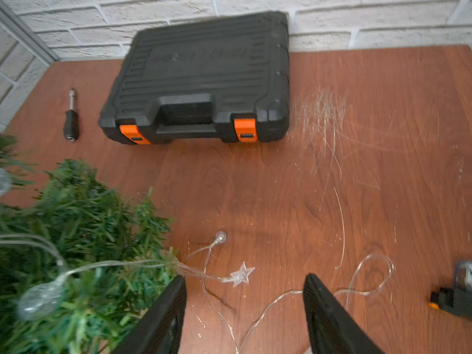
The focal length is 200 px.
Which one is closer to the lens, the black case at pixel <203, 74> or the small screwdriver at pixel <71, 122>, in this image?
The black case is in front.
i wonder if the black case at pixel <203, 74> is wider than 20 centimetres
Yes.
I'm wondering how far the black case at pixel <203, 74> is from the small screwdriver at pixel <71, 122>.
It's about 0.368 metres.
